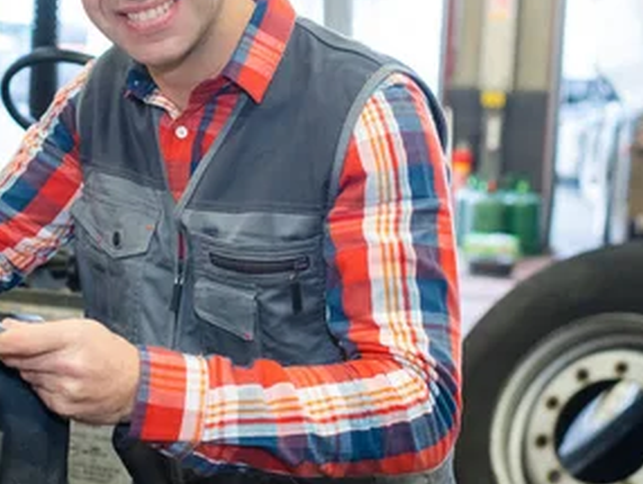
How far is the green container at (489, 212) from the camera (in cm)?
827.3
